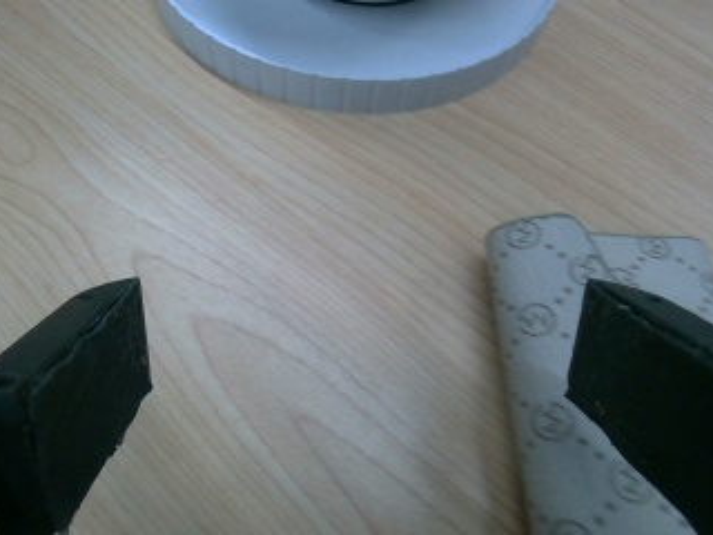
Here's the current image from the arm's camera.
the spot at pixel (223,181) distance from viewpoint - 15 centimetres
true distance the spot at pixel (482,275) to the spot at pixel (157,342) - 10 centimetres
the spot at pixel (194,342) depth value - 13 centimetres
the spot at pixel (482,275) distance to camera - 15 centimetres
